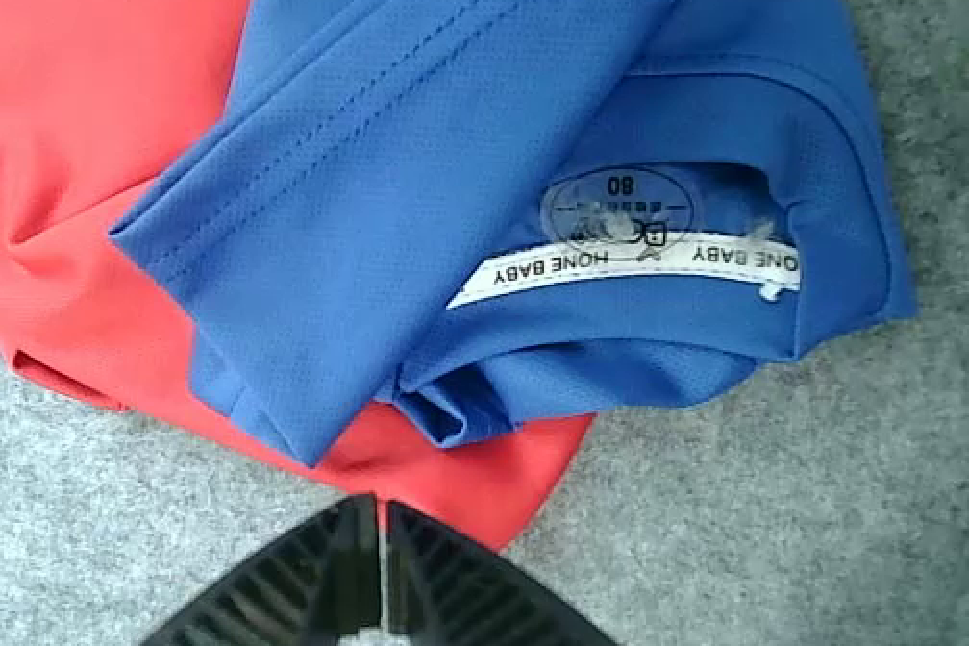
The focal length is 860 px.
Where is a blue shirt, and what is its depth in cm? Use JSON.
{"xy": [450, 141], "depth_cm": 18.2}
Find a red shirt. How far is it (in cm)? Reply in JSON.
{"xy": [29, 141], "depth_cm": 20.8}
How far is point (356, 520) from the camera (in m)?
0.13
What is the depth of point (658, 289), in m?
0.20
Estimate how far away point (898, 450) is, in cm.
21.7
